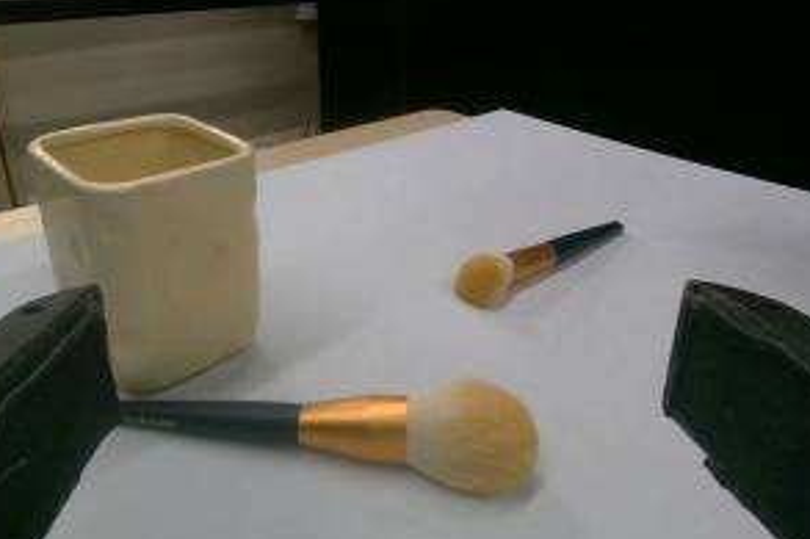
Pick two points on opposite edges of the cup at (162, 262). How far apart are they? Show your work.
Actual span ≈ 13.1 cm
Opposite edges: (133, 116), (185, 376)
Apparent span = √((185 - 133)² + (376 - 116)²) = 265 px
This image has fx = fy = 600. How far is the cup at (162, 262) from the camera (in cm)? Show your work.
Depth = focal length × actual span / apparent span = 600 × 13.1 / 265 = 29.7 cm
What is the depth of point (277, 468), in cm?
24.9
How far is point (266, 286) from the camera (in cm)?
37.2
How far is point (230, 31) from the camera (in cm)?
169.7
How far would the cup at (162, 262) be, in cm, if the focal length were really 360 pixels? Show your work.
Depth = focal length × actual span / apparent span = 360 × 13.1 / 265 = 17.8 cm
